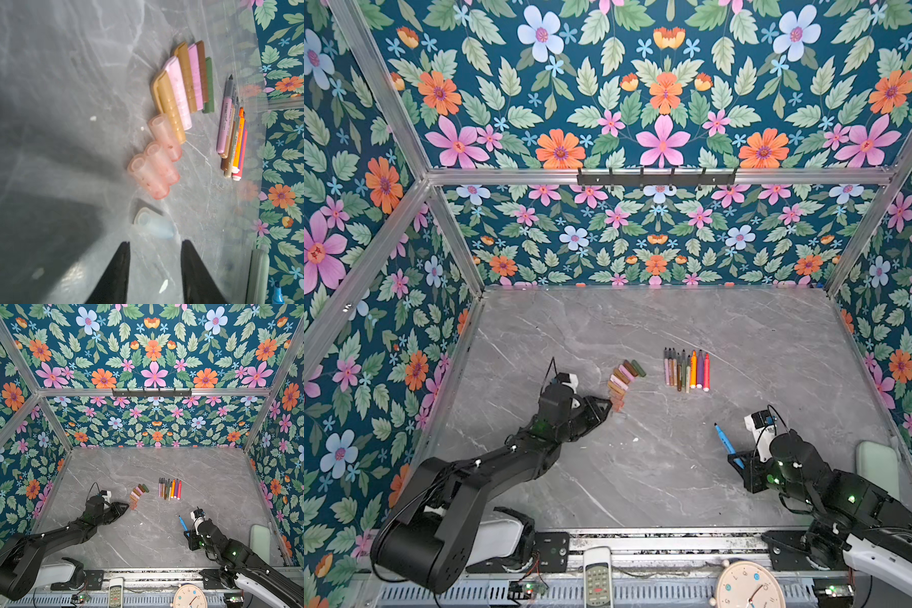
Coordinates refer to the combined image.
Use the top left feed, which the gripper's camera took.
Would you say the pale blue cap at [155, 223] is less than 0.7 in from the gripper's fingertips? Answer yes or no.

No.

